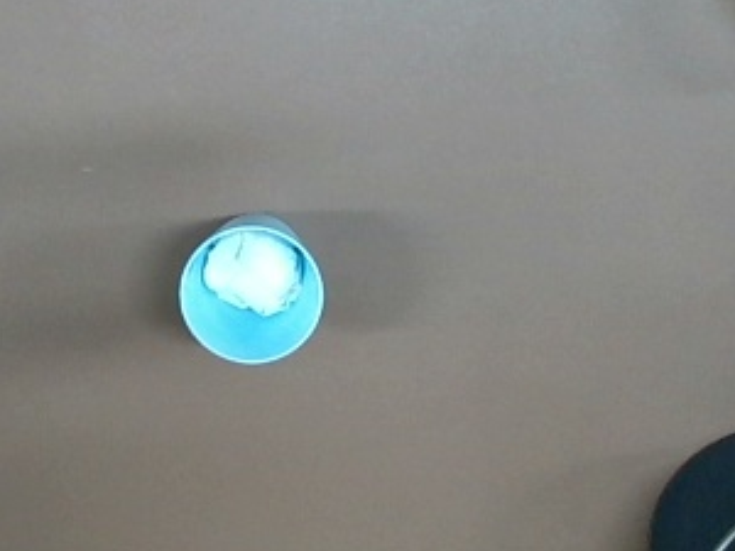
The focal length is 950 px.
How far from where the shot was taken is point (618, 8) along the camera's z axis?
55.8 cm

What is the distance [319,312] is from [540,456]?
0.196m

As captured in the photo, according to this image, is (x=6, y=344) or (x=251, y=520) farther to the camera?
(x=251, y=520)

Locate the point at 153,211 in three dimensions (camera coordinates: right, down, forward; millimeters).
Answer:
(-131, -39, 571)

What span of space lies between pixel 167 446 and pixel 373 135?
241mm

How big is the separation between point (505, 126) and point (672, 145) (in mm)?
103

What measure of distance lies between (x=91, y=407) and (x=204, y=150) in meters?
0.183

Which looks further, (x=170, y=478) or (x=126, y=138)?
(x=170, y=478)

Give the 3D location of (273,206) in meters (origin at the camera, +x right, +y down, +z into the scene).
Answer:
(-0.058, -0.042, 0.576)

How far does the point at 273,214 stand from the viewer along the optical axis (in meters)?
0.577

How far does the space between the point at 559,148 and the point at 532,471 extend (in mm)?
214

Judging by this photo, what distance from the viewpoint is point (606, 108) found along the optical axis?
574 mm

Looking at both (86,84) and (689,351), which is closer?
(86,84)

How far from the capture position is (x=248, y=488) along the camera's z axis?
2.051 ft

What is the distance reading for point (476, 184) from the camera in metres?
0.581

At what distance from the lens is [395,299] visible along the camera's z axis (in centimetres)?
59.7

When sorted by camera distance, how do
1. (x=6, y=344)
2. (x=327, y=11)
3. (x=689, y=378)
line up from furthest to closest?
(x=689, y=378) > (x=6, y=344) > (x=327, y=11)

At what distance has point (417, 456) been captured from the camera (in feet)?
2.058

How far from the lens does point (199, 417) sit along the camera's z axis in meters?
0.610

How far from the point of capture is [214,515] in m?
0.629

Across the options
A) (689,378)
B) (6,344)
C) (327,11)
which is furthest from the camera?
(689,378)

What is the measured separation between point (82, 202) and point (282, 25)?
0.161 metres

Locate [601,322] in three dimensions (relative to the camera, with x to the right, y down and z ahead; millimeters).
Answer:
(147, 29, 610)
